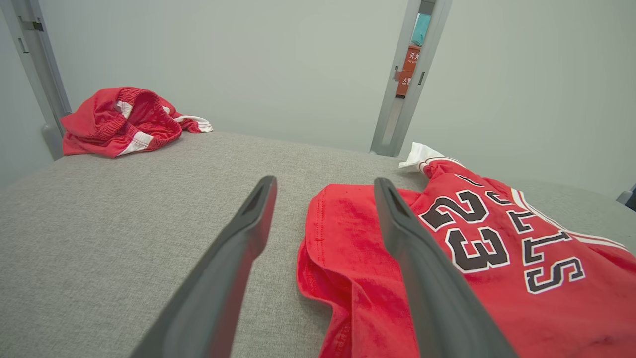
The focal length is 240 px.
Input: I need the width of the garment @ column 124, row 122.
Output: about 10 centimetres
